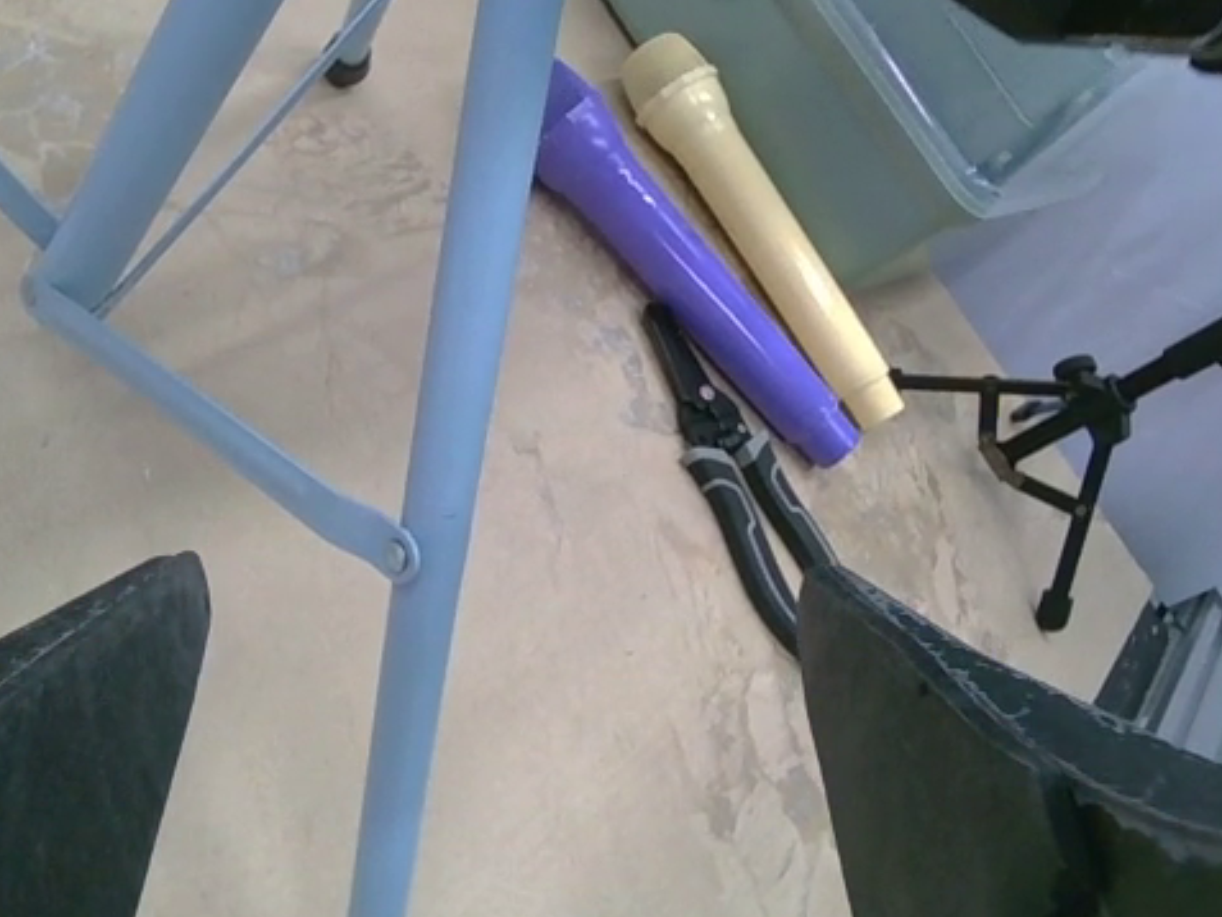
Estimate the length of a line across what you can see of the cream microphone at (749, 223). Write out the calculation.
True size ≈ 23.0 cm
Endpoints: (646, 45), (869, 428)
Size in pixels = √((869 − 646)² + (428 − 45)²) = 443 px
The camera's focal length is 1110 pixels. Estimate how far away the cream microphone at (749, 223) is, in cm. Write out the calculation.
Distance = focal length × true size ÷ size in pixels = 1110 × 23.0 ÷ 443 = 57.6 cm
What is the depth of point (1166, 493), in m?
0.750
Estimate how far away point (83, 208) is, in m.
0.257
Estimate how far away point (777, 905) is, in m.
0.390
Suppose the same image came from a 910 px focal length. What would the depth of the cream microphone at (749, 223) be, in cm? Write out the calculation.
Distance = focal length × true size ÷ size in pixels = 910 × 23.0 ÷ 443 = 47.2 cm
